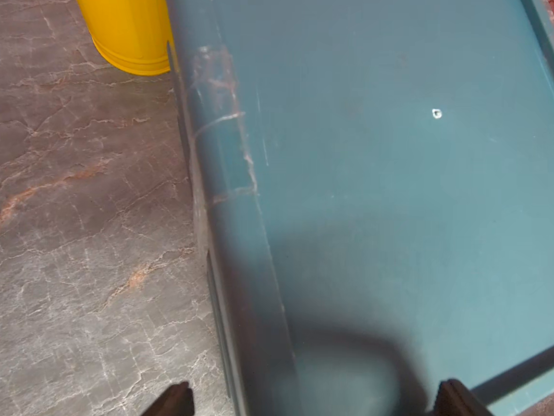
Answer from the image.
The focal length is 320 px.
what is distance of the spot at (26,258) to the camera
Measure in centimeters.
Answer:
28.6 cm
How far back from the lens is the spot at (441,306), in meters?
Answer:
0.105 m
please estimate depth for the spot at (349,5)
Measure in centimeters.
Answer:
13.1 cm
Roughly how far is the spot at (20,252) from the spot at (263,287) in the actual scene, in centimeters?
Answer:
28.0 cm
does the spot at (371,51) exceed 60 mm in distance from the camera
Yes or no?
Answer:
yes
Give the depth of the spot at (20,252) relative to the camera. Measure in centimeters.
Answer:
28.7 cm
